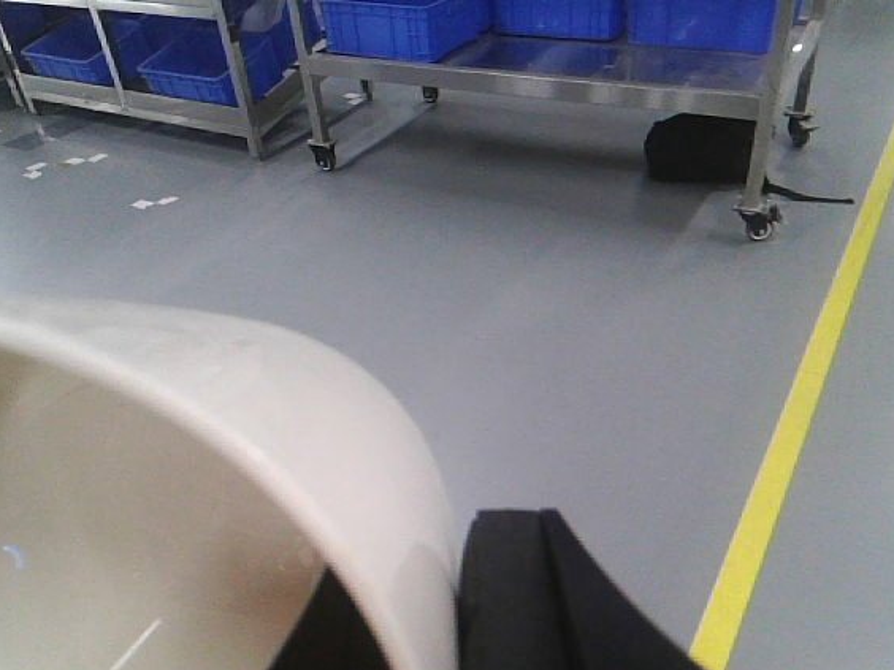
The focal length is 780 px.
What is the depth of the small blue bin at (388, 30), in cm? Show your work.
Physical span ≈ 47.0 cm
Edges: (327, 30), (477, 30)
Span in the image = 477 − 327 = 150 px
Distance = focal length × physical span ÷ span in the image = 780 × 47.0 ÷ 150 = 244.4 cm
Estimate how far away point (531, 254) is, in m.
2.120
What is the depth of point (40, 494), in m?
0.167
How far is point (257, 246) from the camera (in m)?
2.281
